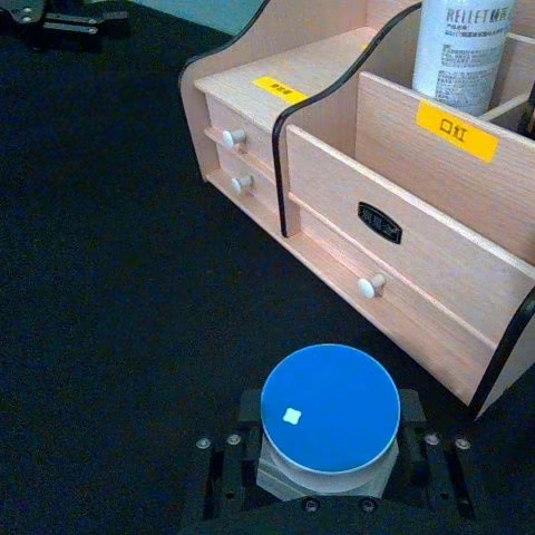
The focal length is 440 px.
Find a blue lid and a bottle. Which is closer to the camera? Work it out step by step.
Blue lid: pixel (330, 411), depth ≈ 14.4 cm
Bottle: pixel (464, 32), depth ≈ 20.9 cm
Depths: 14.4 < 20.9
Answer: blue lid
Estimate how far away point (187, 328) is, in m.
0.266
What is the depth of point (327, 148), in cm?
23.3
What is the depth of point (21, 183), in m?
0.378
